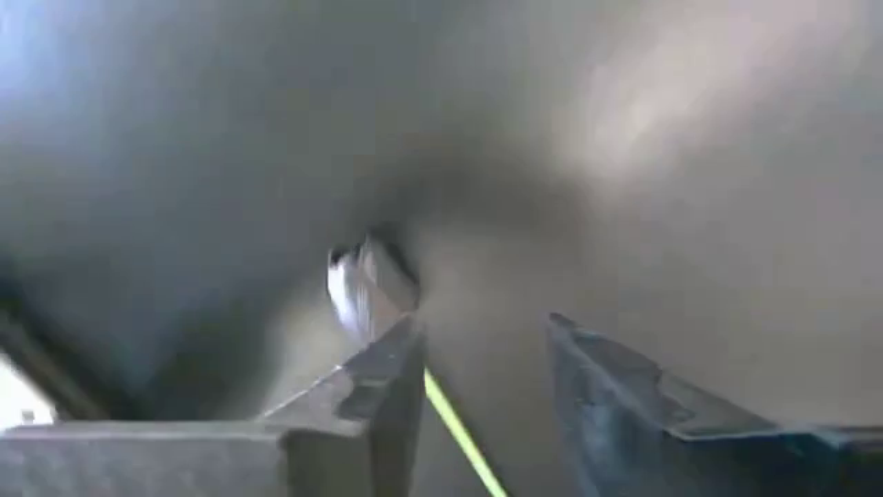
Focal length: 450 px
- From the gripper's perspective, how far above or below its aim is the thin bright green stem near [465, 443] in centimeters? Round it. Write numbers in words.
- Down twelve centimetres.
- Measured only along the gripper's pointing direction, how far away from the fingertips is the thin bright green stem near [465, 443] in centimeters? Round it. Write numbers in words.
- Ten centimetres.
